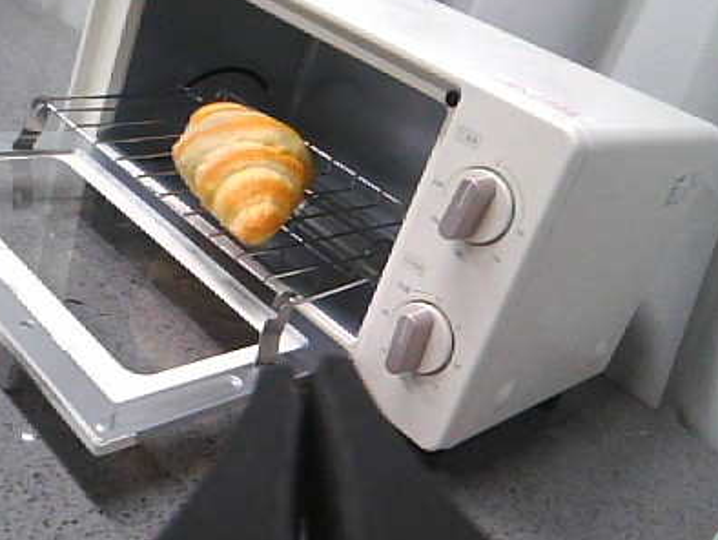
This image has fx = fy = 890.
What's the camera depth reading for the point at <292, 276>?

~0.573 m

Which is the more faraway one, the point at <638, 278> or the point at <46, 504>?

the point at <638, 278>

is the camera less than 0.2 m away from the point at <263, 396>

yep

